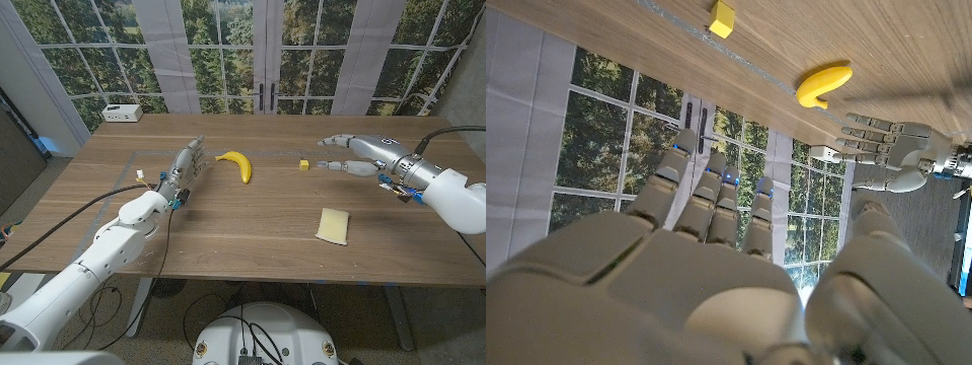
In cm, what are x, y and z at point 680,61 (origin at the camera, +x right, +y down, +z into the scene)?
(-9.6, -22.8, 48.4)

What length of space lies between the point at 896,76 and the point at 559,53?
64.2 cm

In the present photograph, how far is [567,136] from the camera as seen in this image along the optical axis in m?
0.52

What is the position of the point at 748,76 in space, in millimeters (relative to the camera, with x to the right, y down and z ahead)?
(45, -207, 482)

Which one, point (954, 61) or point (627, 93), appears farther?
point (627, 93)

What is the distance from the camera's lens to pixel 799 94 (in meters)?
0.45

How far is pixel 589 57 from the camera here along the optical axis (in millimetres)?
528

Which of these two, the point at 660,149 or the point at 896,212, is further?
the point at 896,212

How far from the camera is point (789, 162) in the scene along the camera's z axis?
891 mm

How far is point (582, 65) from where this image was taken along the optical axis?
0.52m

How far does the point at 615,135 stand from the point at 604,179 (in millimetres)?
98

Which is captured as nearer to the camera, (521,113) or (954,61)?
(954,61)

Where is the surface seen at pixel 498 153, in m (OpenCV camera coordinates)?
(-0.413, -0.047, 0.467)

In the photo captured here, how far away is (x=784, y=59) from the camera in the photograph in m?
0.39

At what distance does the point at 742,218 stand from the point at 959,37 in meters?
0.63

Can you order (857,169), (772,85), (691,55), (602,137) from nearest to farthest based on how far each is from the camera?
(691,55) < (772,85) < (602,137) < (857,169)

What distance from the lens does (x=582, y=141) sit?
0.53 metres

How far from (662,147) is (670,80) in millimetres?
154

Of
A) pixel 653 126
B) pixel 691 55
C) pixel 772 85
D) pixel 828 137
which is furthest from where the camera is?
pixel 828 137

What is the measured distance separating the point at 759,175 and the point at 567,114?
539mm

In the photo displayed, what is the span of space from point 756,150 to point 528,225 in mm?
599

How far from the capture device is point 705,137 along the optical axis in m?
0.68

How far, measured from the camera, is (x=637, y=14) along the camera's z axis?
14.62 inches
